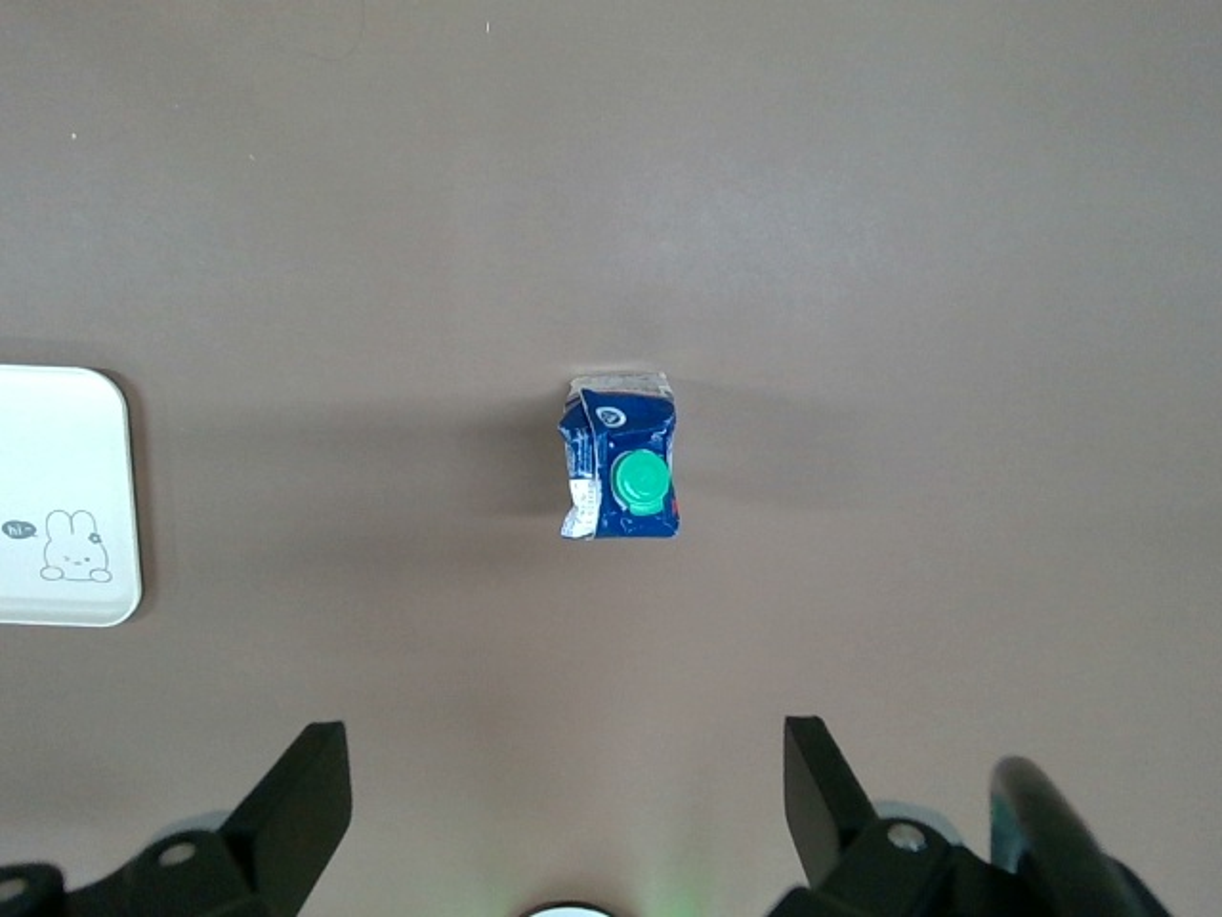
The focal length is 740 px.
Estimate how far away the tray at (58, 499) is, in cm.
63.7
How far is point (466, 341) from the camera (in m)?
0.587
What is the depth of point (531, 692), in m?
0.647
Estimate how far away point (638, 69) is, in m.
0.546
